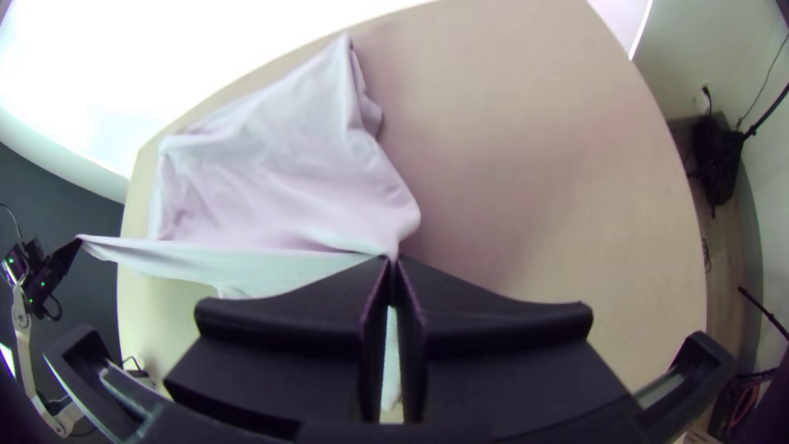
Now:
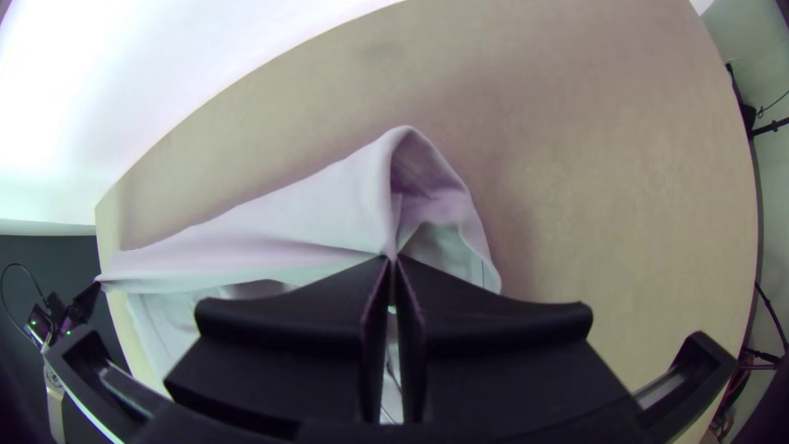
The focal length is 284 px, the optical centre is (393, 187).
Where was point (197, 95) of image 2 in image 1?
[280, 48]
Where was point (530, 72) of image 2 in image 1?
[457, 26]
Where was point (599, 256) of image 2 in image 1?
[493, 90]
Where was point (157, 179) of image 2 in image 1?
[231, 98]
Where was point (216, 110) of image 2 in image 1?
[293, 54]
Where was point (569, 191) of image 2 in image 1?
[472, 64]
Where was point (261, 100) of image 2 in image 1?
[325, 46]
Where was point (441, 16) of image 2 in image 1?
[421, 10]
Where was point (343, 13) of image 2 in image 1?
[375, 11]
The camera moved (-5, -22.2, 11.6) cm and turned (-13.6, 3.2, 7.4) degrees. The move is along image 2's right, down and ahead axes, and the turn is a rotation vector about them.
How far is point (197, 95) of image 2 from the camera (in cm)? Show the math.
Match in image 1: (280, 48)
Lens distortion: too large to triangulate
Depth by eye ≈ 25.2 cm
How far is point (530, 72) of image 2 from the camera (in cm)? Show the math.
Match in image 1: (457, 26)
Lens distortion: too large to triangulate
Depth by eye ≈ 15.2 cm
